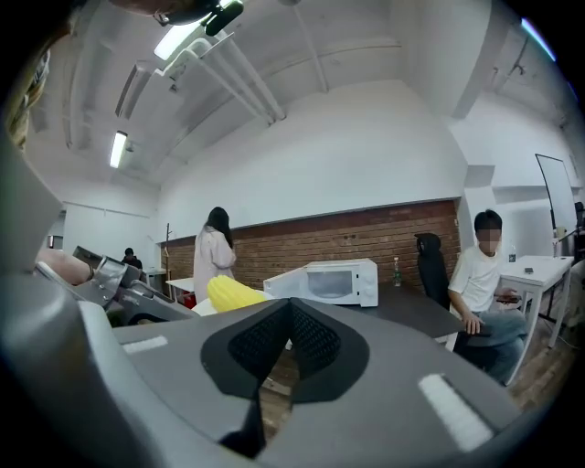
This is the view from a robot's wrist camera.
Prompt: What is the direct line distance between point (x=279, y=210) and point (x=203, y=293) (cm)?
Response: approximately 106.0 cm

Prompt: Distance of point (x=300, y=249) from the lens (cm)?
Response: approximately 137.8 cm

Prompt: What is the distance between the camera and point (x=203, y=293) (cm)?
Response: approximately 104.6 cm

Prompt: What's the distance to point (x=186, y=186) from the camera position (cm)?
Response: approximately 224.9 cm

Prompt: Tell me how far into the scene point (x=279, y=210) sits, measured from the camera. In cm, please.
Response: approximately 135.9 cm

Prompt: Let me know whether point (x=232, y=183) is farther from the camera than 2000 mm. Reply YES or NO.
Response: NO

